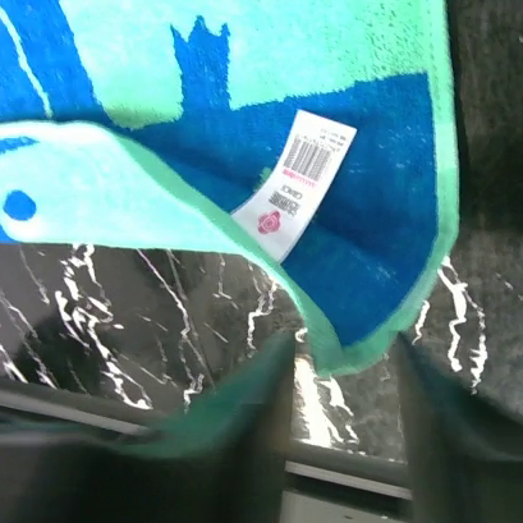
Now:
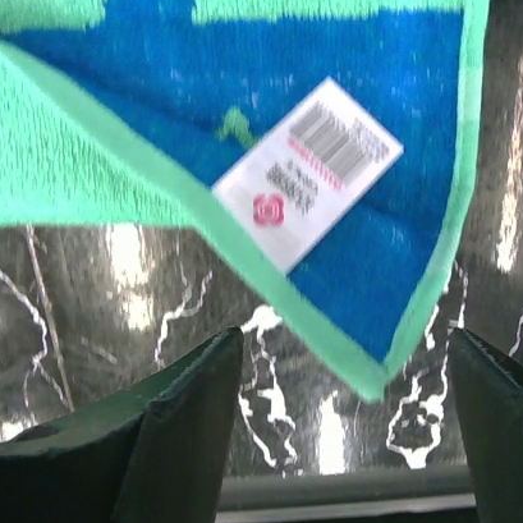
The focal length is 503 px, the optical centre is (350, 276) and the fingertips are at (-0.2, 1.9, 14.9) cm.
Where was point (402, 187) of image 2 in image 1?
[393, 229]
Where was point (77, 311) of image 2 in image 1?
[200, 304]
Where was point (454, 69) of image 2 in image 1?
[429, 125]
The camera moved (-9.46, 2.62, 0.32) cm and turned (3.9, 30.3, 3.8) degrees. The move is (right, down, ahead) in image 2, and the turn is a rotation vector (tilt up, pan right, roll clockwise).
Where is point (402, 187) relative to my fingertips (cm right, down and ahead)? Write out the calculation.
Same point in image 1: (393, 229)
Lens distortion: small
Without the rotation = (393, 229) rotated by (-3.9, -30.3, -3.8) degrees = (109, 268)
Shift in x = 109 - 402 = -293 px
Pixels from centre = 109 - 350 = -241 px
Depth = (focal length * move right - pixels from centre * move ahead) / shift = (503 * (-9.46) - (-241) * 0.32) / (-293) = (-4758.38 - (-77.12)) / (-293) = -4681.26 / (-293) = 16.0 cm
Right of the camera = (x - centre x) * depth / focal length = (402 - 350) * 16.0 / 503 = 1.7 cm
Down from the camera = (y - centre y) * depth / focal length = (187 - 276) * 16.0 / 503 = -2.8 cm
Offset = (right, down, depth) - fingertips = (1.7, -2.8, 16.0) - (-0.2, 1.9, 14.9) = (1.9, -4.7, 1.1) cm
Between the fingers? no
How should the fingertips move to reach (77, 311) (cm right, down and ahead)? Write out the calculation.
Same point in image 1: (200, 304)
Lens distortion: small
Without the rotation = (200, 304) rotated by (-3.9, -30.3, -3.8) degrees = (-186, 383)
Shift in x = -186 - 77 = -263 px
Pixels from centre = -186 - 350 = -536 px
Depth = (focal length * move right - pixels from centre * move ahead) / shift = (503 * (-9.46) - (-536) * 0.32) / (-263) = (-4758.38 - (-171.52)) / (-263) = -4586.86 / (-263) = 17.4 cm
Right of the camera = (x - centre x) * depth / focal length = (77 - 350) * 17.4 / 503 = -9.4 cm
Down from the camera = (y - centre y) * depth / focal length = (311 - 276) * 17.4 / 503 = 1.2 cm
Offset = (right, down, depth) - fingertips = (-9.4, 1.2, 17.4) - (-0.2, 1.9, 14.9) = (-9.2, -0.7, 2.5) cm
Between the fingers? no
